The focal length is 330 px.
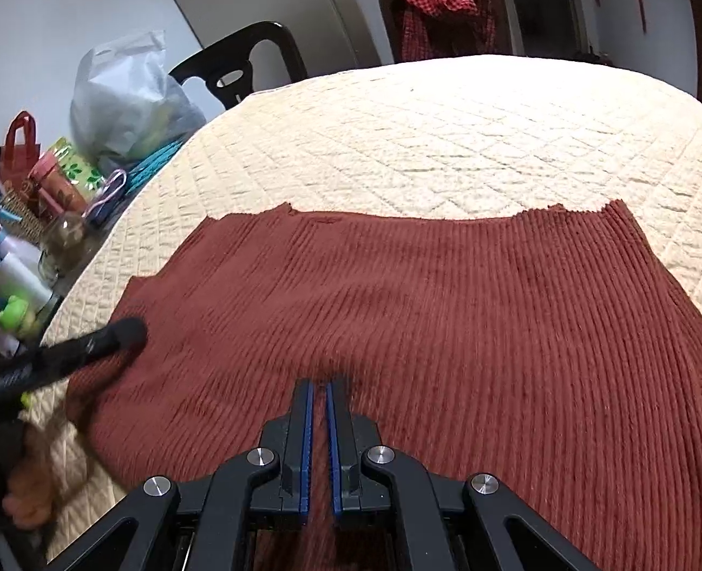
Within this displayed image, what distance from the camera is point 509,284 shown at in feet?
0.450

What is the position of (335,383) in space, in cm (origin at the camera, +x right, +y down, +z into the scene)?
(-0.5, 3.6, 11.7)

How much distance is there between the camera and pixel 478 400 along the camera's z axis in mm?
106

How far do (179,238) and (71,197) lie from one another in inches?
21.25

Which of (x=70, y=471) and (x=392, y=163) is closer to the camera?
(x=70, y=471)

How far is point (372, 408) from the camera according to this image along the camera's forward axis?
115 millimetres

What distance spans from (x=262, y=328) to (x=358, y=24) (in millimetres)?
1057

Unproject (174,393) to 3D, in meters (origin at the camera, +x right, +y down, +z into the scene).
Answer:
(-0.088, 0.054, 0.144)

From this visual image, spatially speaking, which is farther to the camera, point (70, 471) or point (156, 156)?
point (156, 156)

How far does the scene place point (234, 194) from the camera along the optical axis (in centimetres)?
31.0

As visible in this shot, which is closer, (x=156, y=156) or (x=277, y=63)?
(x=156, y=156)

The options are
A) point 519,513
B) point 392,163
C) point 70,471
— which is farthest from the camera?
point 392,163

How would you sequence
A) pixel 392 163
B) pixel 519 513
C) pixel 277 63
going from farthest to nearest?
pixel 277 63 → pixel 392 163 → pixel 519 513

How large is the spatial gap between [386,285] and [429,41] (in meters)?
0.957

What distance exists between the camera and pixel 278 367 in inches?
5.35

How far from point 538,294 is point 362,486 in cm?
10.7

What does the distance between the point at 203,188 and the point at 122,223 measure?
15.8 cm

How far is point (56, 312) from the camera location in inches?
12.00

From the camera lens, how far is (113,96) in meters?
0.539

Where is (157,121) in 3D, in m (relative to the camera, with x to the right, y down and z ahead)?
(-0.447, -0.403, 0.627)

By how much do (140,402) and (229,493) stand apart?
0.410 feet

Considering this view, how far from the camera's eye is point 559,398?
3.79 inches

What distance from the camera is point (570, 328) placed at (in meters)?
0.112
